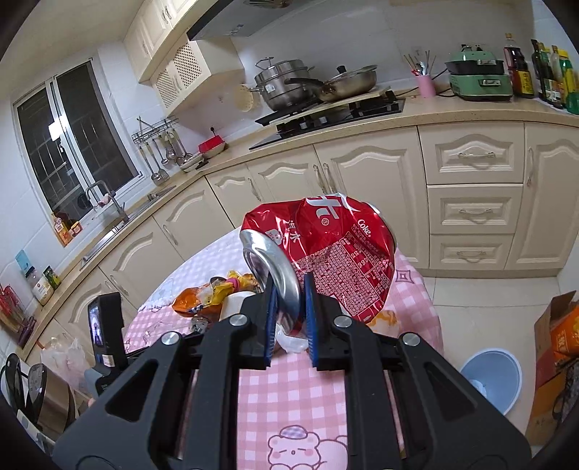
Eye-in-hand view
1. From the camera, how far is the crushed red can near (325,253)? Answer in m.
0.15 metres.
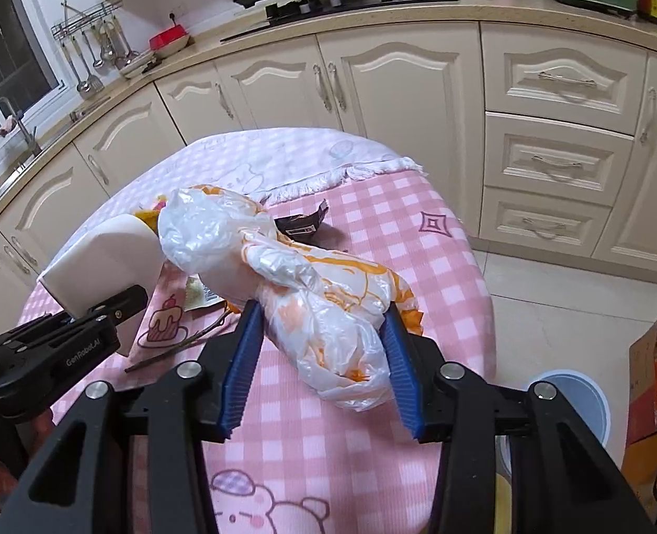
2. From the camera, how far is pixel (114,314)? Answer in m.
0.16 metres.
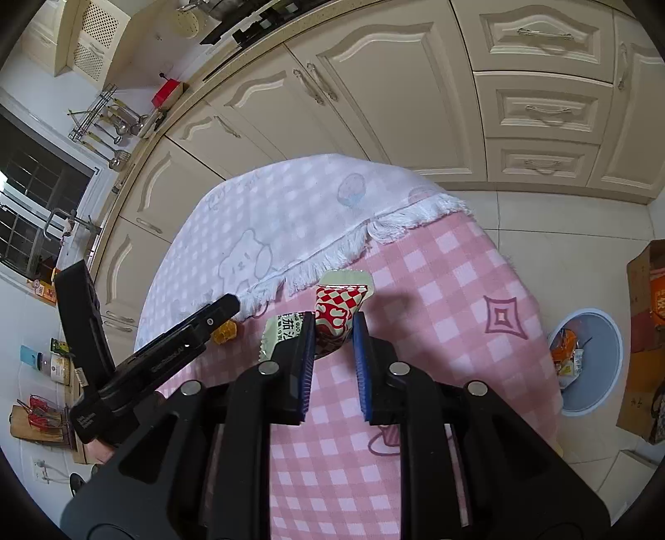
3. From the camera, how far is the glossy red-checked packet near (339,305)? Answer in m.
0.12 metres.
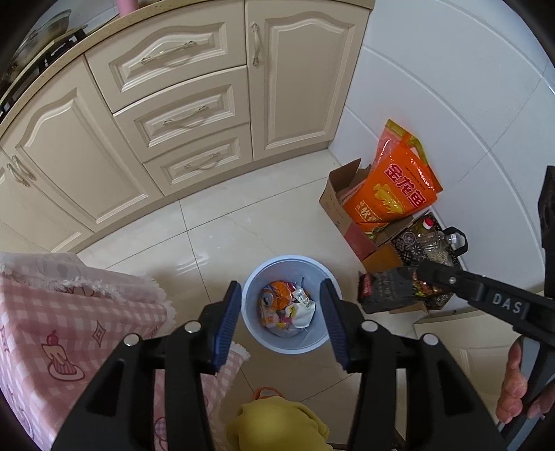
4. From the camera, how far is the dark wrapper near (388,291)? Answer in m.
0.14 metres.
